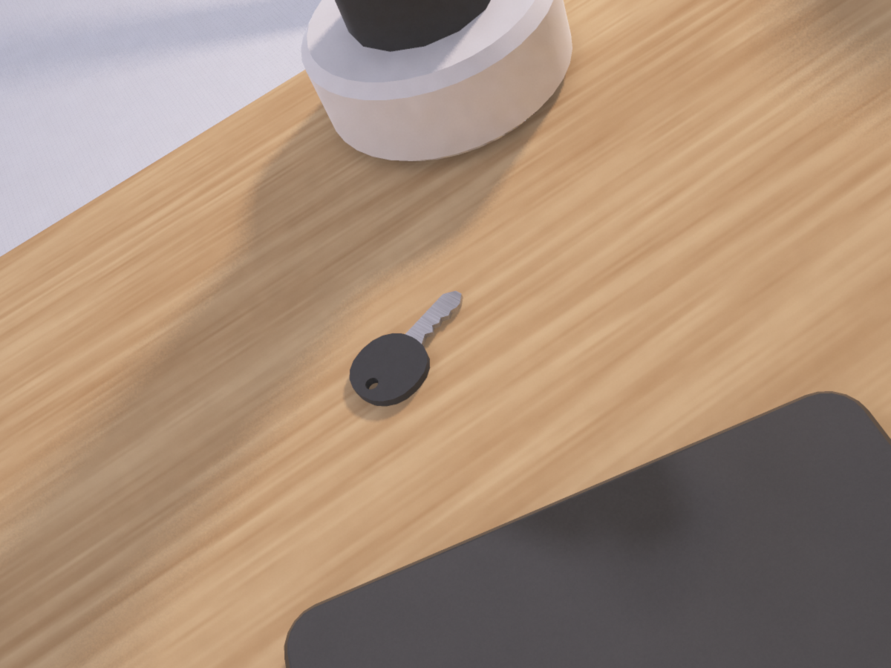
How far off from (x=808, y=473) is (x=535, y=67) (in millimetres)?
164

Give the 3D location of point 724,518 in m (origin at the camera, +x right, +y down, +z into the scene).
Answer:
(0.062, 0.041, 0.206)

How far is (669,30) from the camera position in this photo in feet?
1.07

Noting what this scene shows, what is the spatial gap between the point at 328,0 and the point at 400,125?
69 millimetres

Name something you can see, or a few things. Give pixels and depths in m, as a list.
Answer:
- key (400, 357): 0.269 m

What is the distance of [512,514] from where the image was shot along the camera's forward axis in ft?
0.76

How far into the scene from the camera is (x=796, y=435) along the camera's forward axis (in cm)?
21.3

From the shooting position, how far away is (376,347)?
10.78 inches

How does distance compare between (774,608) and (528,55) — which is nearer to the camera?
(774,608)

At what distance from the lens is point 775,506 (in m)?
0.20

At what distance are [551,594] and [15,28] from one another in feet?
9.05

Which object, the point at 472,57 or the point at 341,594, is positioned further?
the point at 472,57

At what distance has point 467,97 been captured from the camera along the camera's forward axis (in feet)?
0.98

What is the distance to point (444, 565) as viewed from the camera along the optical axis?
0.22m

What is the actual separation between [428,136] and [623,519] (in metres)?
0.15

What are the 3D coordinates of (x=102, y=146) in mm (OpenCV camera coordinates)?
(-756, -414, 2030)

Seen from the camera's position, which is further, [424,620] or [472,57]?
[472,57]

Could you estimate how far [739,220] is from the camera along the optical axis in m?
0.27
